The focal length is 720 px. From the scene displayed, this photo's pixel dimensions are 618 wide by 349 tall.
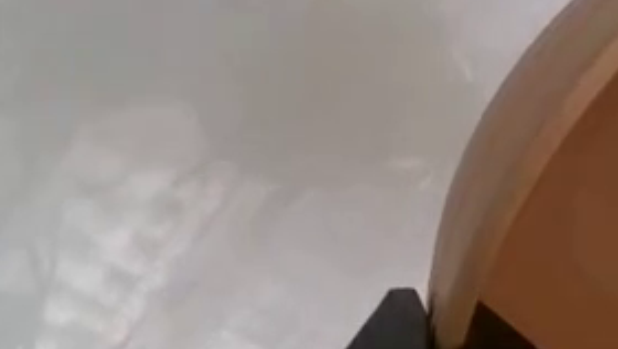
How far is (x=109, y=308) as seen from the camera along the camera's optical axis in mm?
216

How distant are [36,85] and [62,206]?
0.112ft

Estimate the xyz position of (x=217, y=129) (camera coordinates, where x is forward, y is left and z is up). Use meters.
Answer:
(0.210, 0.026, 0.013)

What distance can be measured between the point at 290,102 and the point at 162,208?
0.048 meters

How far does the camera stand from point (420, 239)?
236 millimetres

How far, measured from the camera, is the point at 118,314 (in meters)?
0.218

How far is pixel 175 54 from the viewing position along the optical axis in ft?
0.659

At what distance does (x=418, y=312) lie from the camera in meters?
0.095

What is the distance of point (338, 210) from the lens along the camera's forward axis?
8.90 inches

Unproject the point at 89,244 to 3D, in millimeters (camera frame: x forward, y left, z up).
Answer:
(210, 63, -20)

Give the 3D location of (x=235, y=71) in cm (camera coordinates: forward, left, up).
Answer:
(20.6, 2.0, 2.9)

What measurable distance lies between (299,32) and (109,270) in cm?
8.8

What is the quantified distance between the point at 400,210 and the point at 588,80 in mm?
158

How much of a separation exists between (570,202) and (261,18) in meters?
0.113

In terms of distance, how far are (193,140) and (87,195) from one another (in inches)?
1.31

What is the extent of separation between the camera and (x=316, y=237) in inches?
8.92

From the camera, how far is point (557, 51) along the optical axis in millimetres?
89

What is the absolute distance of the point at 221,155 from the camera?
0.695ft
